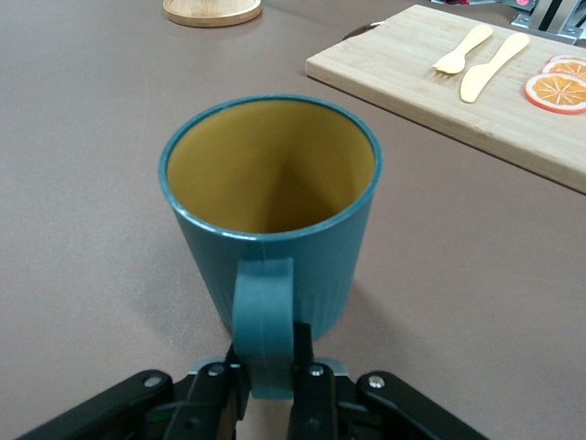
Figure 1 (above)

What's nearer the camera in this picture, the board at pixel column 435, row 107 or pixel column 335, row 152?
Pixel column 335, row 152.
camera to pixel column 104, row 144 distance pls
29.4cm.
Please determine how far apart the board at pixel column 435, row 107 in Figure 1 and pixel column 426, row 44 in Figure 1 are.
13.4cm.
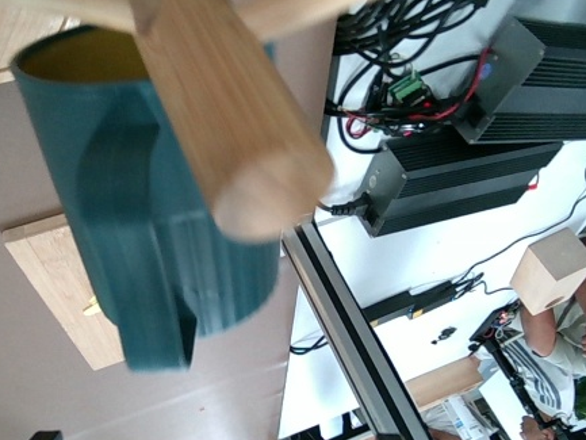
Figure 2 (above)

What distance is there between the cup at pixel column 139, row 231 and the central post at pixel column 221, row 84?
4.4cm.
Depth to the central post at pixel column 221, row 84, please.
9.7cm.
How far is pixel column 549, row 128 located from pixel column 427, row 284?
49.0cm.
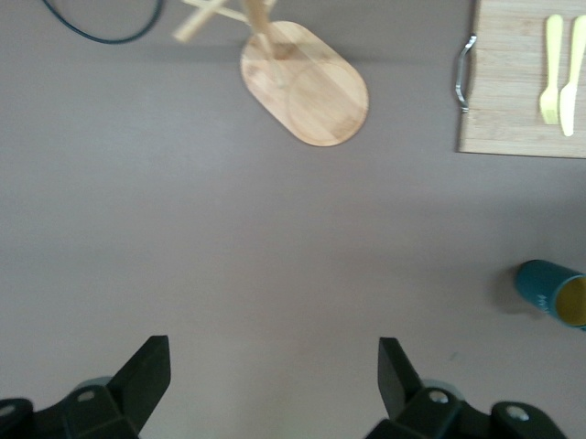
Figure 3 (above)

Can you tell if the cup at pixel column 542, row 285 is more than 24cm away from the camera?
Yep.
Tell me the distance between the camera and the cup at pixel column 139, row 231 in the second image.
12.2cm.
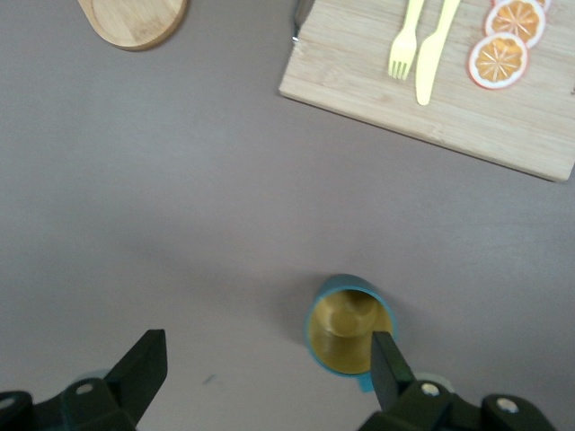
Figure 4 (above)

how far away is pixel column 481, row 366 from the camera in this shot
38.5cm.
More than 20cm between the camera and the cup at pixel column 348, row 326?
Yep.
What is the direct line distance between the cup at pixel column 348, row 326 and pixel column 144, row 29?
44.6cm.
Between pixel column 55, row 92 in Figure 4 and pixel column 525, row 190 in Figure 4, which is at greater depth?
Pixel column 55, row 92 in Figure 4.
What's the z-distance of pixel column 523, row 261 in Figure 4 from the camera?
38.1cm.
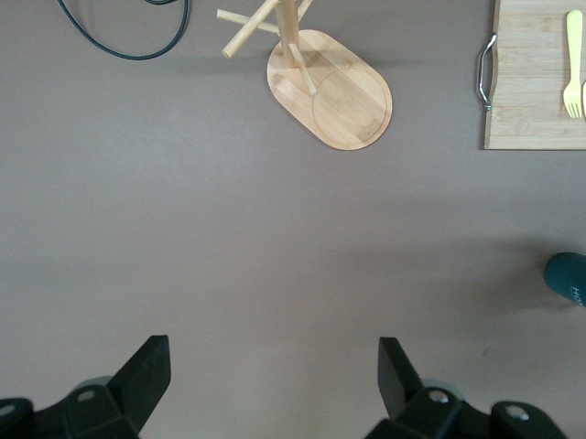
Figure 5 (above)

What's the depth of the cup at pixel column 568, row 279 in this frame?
56.0cm.
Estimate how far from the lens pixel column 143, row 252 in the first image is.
22.1cm.
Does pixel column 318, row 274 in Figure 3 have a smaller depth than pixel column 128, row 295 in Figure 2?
Nope.
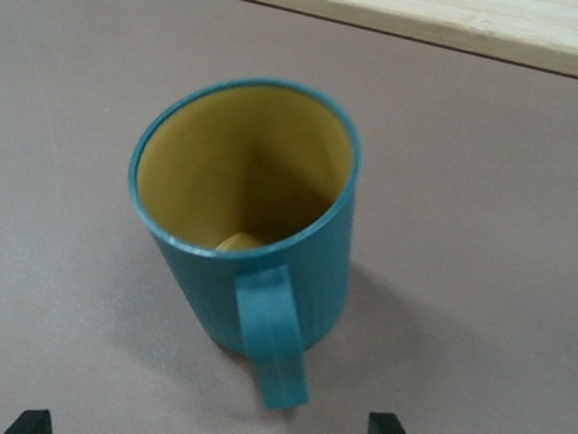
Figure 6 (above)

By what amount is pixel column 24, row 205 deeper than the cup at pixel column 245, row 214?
4.8cm.
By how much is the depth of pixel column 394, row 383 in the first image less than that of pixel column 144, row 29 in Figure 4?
32.9cm.
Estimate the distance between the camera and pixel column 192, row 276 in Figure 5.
62.6cm.
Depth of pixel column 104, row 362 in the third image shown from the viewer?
64.4cm.
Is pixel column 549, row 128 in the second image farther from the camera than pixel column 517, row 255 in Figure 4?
Yep.
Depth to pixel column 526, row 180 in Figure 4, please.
38.3cm.
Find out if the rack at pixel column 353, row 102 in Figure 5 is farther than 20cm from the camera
Yep.
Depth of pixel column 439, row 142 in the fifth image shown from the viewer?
58.5cm.
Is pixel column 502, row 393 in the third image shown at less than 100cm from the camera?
Yep.
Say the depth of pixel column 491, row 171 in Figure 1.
27.7cm.
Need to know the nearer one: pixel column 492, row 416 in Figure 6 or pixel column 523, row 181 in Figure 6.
Pixel column 492, row 416 in Figure 6.
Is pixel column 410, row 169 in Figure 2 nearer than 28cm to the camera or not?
Nope.
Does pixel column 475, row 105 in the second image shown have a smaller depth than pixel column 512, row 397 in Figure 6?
Nope.
